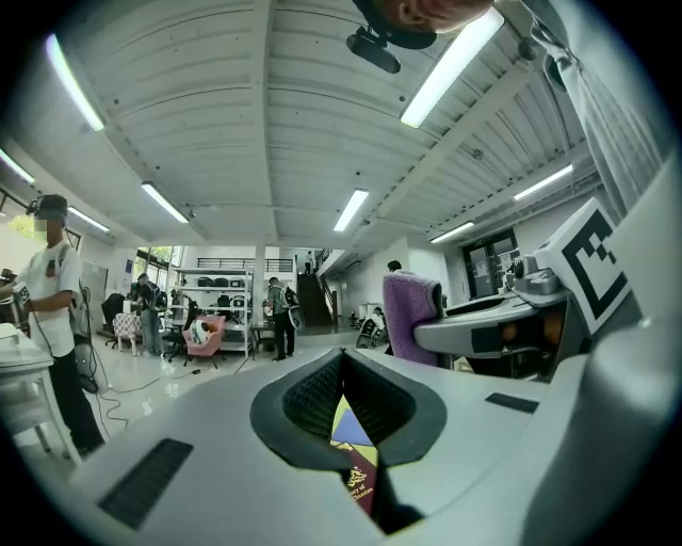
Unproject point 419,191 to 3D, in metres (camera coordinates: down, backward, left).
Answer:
(-1.626, -2.914, -1.610)

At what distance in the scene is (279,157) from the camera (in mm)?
2024

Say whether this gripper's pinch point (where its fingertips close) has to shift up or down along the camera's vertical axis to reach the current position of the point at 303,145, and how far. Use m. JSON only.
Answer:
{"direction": "up", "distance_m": 1.801}

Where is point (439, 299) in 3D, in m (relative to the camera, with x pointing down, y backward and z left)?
(0.025, -0.124, -0.084)

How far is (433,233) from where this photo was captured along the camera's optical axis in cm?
460.8

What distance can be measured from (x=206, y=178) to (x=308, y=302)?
453.6cm

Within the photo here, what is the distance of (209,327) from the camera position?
8.630 feet

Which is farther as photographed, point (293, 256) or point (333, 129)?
point (293, 256)

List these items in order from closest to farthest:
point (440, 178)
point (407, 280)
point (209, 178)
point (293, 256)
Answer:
point (407, 280) < point (209, 178) < point (440, 178) < point (293, 256)

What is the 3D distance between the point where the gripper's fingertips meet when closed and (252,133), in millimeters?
2590

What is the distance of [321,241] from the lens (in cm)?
499.6

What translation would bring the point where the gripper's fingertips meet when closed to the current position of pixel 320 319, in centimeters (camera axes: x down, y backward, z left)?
(167.5, -538.0, 73.7)

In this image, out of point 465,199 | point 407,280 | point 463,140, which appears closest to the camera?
point 407,280

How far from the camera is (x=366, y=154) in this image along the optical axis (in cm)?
209.8

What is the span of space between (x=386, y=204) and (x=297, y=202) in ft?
6.187

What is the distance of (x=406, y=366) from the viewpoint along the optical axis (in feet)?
0.231

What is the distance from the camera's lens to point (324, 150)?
200.8 centimetres

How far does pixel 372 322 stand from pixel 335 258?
2.414m

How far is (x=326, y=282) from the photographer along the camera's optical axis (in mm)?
5712

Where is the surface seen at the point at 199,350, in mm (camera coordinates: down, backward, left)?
(1477, -2210, 2602)

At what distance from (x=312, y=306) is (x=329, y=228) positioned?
2.769m

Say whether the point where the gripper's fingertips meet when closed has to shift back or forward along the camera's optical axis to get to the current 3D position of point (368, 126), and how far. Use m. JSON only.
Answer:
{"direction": "forward", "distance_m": 1.533}

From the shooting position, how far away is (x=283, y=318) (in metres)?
3.213

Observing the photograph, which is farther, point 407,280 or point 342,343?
point 342,343

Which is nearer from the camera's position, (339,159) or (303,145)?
(303,145)

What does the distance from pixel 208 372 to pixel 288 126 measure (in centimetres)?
391.5

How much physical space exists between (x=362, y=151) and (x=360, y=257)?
12.774ft
